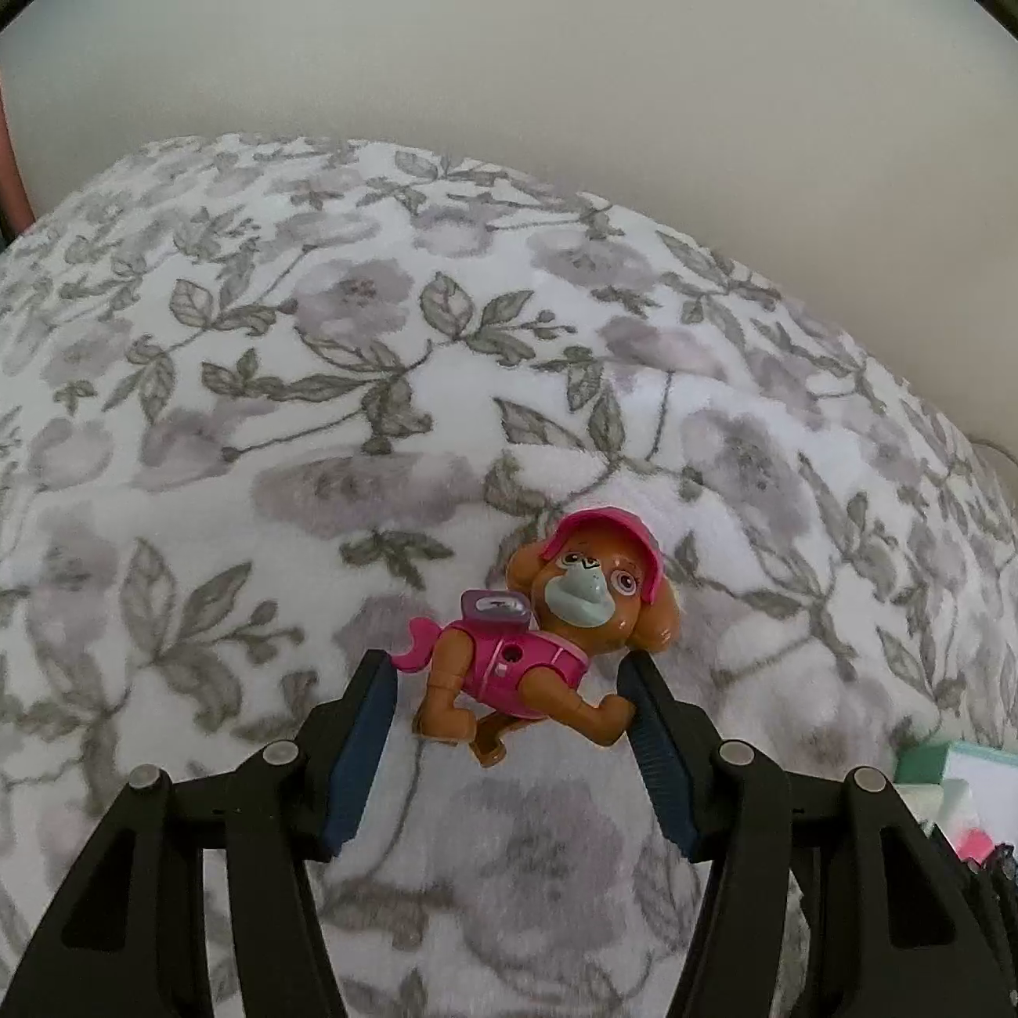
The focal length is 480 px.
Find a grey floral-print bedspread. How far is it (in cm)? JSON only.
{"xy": [268, 397], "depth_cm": 18.3}
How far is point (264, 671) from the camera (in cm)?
14.2
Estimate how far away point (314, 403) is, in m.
0.18
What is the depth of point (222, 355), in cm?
19.0
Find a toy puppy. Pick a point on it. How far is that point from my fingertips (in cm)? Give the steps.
Where the fingertips would meet: pixel (501, 663), depth ≈ 13.1 cm
Toy puppy: pixel (593, 588), depth ≈ 11.0 cm
Forward = object depth − fingertip depth = 11.0 − 13.1 = -2.1 cm
Right of the fingertips ≈ 2.2 cm
Down from the fingertips ≈ -2.3 cm
Distance = √(forward² + right² + down²) = √((-2.1)² + 2.2² + (-2.3)²) = 3.8 cm
